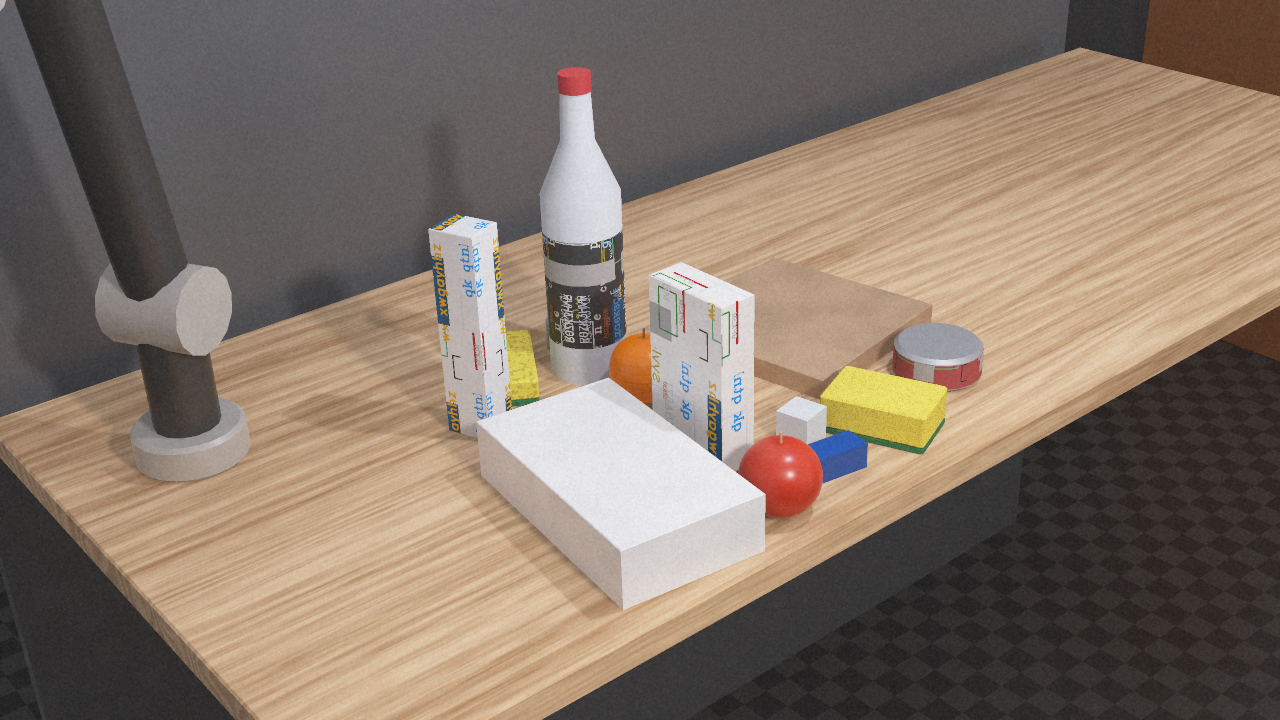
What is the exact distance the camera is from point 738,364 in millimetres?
1273

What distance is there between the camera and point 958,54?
226.6cm

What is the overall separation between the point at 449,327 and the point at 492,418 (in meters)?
0.097

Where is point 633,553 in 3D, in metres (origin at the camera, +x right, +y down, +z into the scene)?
(-0.005, 0.145, 1.149)

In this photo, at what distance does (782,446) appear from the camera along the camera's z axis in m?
1.248

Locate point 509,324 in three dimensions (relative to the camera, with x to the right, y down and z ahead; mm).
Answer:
(-137, -37, 1603)

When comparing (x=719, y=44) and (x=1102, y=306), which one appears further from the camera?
(x=719, y=44)

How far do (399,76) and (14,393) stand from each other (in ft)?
1.691

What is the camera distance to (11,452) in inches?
55.38

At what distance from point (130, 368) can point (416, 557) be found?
504 mm

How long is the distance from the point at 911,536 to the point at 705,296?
58.83 inches

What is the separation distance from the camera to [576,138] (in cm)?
138.6

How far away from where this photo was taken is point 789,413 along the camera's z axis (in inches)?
53.47

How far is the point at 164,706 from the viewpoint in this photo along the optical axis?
1.750 m

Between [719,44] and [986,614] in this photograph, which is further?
[986,614]

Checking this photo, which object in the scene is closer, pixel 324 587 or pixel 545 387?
pixel 324 587

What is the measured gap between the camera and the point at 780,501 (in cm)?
123.8
